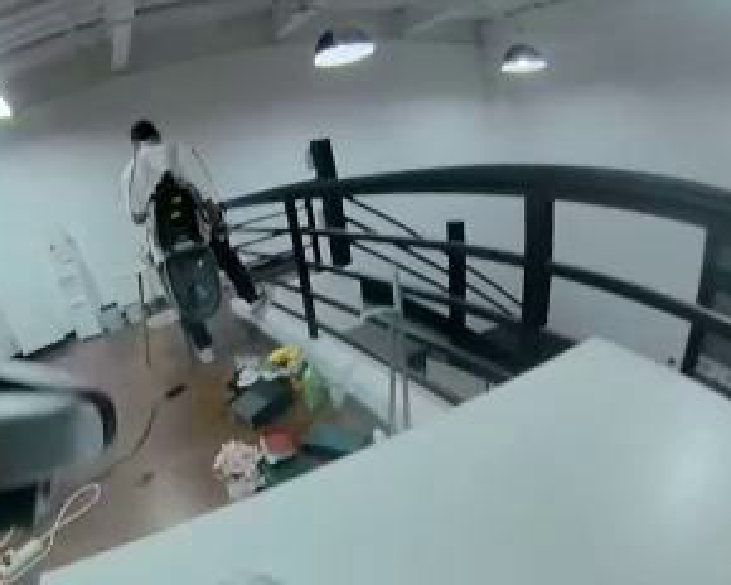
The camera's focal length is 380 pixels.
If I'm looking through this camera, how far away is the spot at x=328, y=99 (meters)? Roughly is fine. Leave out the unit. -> 5.0
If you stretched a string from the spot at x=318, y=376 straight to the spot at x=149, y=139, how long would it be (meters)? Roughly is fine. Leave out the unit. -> 1.8
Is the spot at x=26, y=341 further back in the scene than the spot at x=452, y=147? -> No
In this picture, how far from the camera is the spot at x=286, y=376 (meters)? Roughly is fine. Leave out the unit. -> 2.1
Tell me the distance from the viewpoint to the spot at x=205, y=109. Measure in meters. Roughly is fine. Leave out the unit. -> 4.2
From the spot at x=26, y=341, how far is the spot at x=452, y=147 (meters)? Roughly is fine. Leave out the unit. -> 6.2
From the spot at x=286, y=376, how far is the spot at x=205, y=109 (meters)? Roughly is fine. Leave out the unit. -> 3.6
